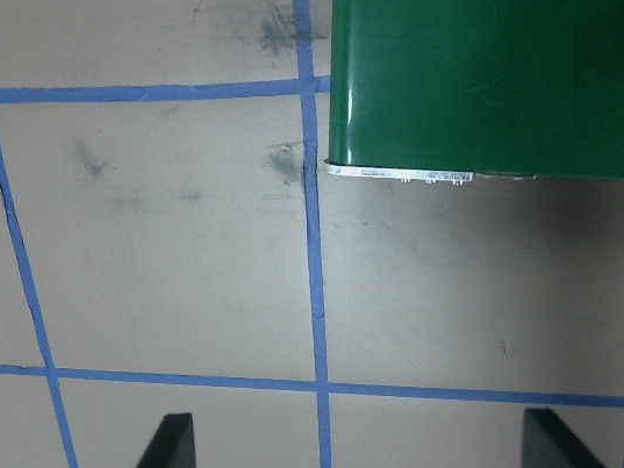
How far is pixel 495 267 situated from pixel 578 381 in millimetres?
113

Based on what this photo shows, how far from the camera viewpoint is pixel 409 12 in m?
0.270

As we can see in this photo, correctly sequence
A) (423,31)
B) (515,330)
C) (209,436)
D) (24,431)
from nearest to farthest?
1. (423,31)
2. (515,330)
3. (209,436)
4. (24,431)

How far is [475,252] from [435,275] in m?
0.033

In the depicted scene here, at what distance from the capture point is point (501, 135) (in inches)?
11.07

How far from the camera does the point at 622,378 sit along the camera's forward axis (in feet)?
1.298

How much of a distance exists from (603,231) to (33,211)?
422mm

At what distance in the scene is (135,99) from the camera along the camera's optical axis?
38.0 centimetres

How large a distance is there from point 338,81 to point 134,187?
19.4 cm

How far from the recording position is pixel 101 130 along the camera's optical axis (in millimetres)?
392

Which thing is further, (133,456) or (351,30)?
(133,456)

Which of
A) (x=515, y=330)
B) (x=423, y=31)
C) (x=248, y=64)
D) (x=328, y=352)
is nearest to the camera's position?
(x=423, y=31)

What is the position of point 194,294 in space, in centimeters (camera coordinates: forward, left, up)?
(42.7, 9.3, -4.8)

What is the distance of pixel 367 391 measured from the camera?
434 mm

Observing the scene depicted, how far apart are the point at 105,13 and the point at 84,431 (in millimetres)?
363

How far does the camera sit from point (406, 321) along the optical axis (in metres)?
0.407

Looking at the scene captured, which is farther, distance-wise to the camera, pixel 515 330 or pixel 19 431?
pixel 19 431

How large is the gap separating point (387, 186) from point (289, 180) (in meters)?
0.069

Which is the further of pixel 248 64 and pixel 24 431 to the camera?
pixel 24 431

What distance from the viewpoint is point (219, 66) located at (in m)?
0.363

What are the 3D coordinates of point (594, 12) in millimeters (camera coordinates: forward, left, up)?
(258, -137, 108)

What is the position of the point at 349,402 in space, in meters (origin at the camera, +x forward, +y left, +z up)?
(0.440, -0.030, -0.137)

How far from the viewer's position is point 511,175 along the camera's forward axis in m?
0.291
